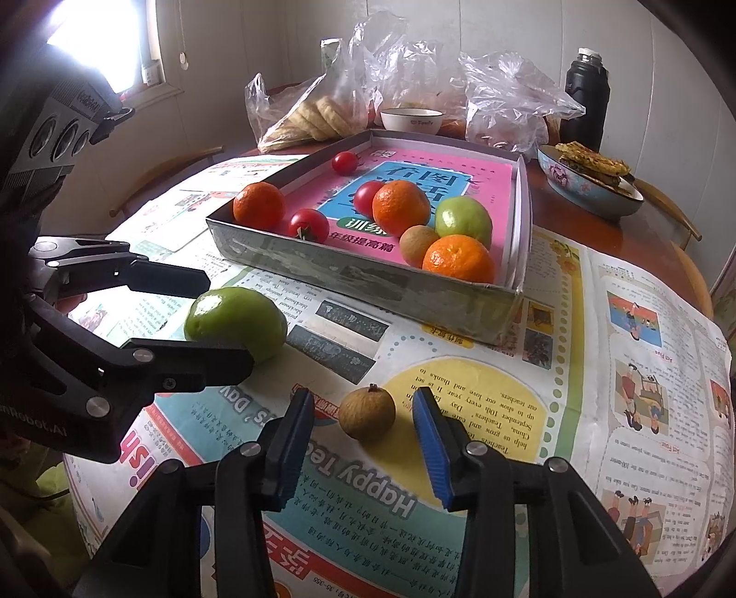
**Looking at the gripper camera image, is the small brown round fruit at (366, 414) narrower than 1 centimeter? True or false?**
False.

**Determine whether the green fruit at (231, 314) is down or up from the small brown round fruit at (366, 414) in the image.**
Up.

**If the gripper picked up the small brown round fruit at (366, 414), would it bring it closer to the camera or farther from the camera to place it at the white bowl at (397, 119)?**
Farther.

